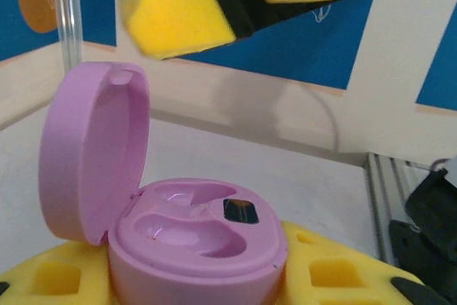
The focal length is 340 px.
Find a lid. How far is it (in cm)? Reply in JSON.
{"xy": [94, 146], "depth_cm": 7.8}
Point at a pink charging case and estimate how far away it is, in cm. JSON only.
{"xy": [173, 221], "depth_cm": 7.4}
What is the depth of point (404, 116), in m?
0.641
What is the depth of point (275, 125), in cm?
74.8
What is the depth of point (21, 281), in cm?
6.2
